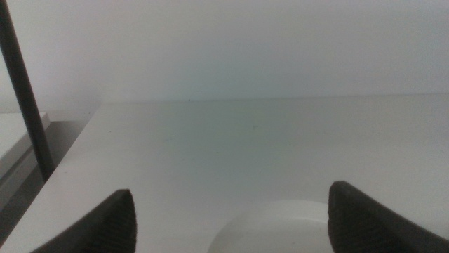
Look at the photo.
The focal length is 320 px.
Camera distance of the dark thin pole at <25, 105> (inches)?
Looks like 16.5 in.

What's the horizontal offset of the dark thin pole at <25, 105> from the tool tip in this view (inches)?
About 10.4 in to the left, I think.

